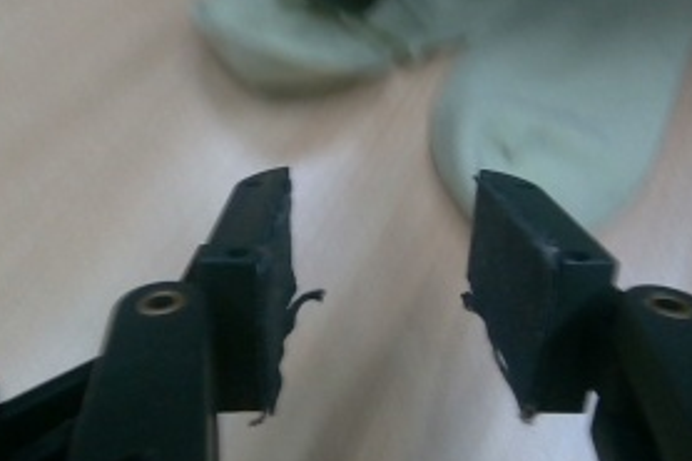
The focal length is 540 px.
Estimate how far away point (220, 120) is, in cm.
19.2
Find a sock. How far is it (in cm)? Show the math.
Location: (556, 103)
Edge pixels: (490, 27), (667, 111)
Size in pixels = √((667 − 490)² + (111 − 27)²) = 196 px
Physical size ≈ 7.3 cm
Distance = focal length × physical size / size in pixels = 540 × 7.3 / 196 = 20.1 cm
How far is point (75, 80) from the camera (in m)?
0.202
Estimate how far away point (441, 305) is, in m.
0.156
